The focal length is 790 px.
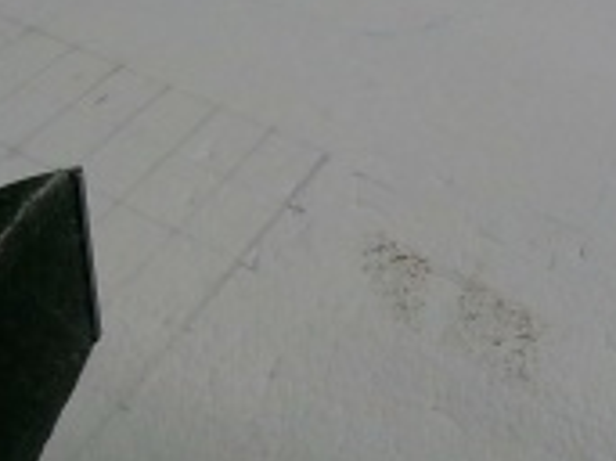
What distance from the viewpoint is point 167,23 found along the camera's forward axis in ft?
0.893

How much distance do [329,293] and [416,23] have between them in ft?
0.413

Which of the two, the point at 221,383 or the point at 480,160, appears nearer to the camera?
the point at 221,383

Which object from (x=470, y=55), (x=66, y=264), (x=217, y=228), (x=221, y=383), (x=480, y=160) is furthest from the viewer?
(x=470, y=55)

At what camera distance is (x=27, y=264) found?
0.083 m

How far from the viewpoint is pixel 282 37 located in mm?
270

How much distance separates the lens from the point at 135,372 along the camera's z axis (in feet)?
0.593

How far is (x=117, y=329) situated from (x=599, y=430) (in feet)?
0.369

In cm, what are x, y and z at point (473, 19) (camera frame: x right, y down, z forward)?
(6.1, -7.8, 28.3)

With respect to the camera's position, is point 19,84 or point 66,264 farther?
point 19,84

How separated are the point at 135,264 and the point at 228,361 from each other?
38mm

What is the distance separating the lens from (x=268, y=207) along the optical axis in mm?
216

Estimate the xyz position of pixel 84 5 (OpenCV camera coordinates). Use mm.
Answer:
(-80, -81, 278)

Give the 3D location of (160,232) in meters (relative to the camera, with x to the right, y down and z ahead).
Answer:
(-0.039, 0.000, 0.209)

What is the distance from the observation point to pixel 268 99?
0.812ft

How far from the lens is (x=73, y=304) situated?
3.75 inches

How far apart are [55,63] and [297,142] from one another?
0.285 feet

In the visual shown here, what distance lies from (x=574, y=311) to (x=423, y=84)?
95 millimetres

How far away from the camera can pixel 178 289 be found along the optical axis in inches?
7.73

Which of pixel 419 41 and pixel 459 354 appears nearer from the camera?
pixel 459 354

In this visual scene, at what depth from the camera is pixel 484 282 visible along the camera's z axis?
7.96 inches

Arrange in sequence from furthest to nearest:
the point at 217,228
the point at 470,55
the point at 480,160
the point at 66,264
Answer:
the point at 470,55, the point at 480,160, the point at 217,228, the point at 66,264

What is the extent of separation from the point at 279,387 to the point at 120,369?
36mm
